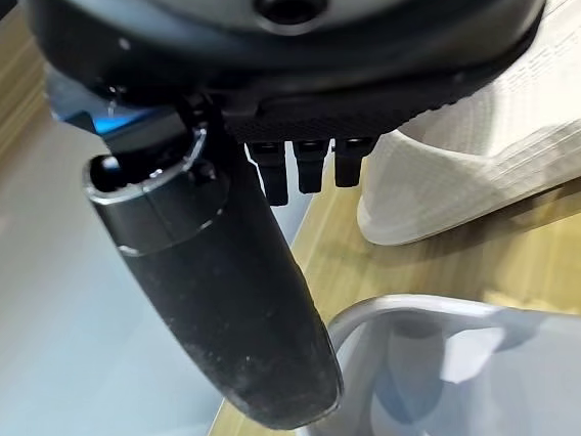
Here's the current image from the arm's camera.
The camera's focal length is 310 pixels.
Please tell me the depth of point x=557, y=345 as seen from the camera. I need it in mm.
Roughly 119mm.
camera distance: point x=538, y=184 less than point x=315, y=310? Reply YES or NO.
NO.
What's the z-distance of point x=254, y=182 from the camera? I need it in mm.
About 70mm.
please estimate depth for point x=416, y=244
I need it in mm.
Depth: 226mm.
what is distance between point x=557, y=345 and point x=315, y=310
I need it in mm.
Straight line: 100mm.
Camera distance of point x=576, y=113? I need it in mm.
Looks like 126mm.
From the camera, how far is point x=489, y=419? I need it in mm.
About 136mm from the camera.
